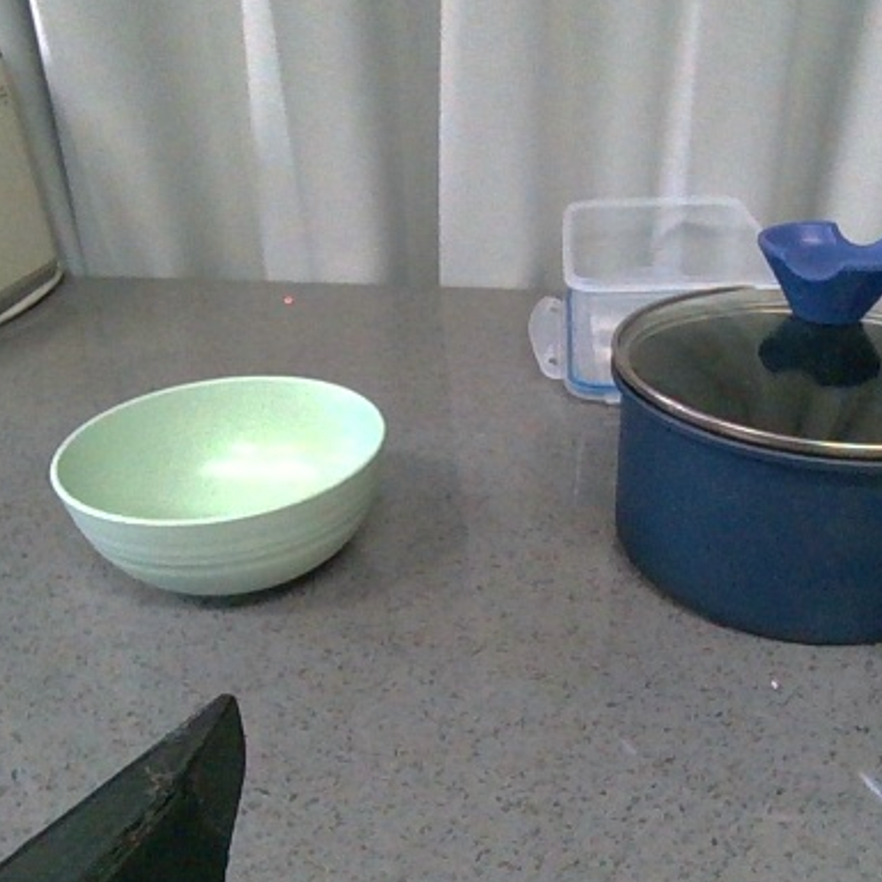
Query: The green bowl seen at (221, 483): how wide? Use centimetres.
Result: The green bowl seen at (221, 483): about 12.5 centimetres.
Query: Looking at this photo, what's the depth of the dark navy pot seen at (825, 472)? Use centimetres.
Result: 31.7 centimetres, roughly.
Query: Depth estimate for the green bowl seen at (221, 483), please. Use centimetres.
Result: The green bowl seen at (221, 483) sits about 44.2 centimetres away.
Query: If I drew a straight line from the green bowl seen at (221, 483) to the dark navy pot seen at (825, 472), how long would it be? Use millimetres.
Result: Roughly 281 millimetres in a straight line.
